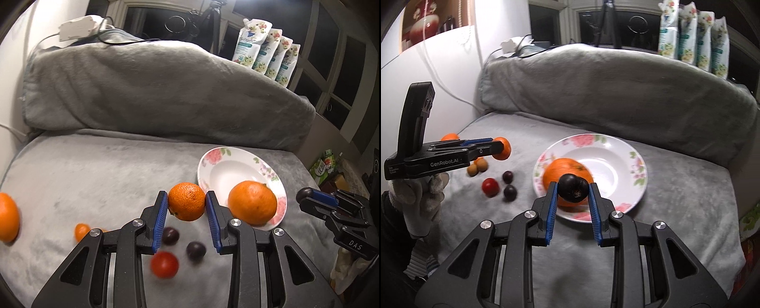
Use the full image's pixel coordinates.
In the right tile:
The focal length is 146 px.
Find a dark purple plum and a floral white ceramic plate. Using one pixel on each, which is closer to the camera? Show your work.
Dark purple plum: pixel (573, 188), depth ≈ 11.7 cm
Floral white ceramic plate: pixel (617, 151), depth ≈ 26.0 cm
Compare the depths: 11.7 < 26.0
Closer to the camera: dark purple plum
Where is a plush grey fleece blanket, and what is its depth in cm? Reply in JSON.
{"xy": [677, 189], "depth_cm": 20.0}
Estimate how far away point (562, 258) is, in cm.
14.4
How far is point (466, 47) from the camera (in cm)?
32.4
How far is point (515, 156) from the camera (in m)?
0.30
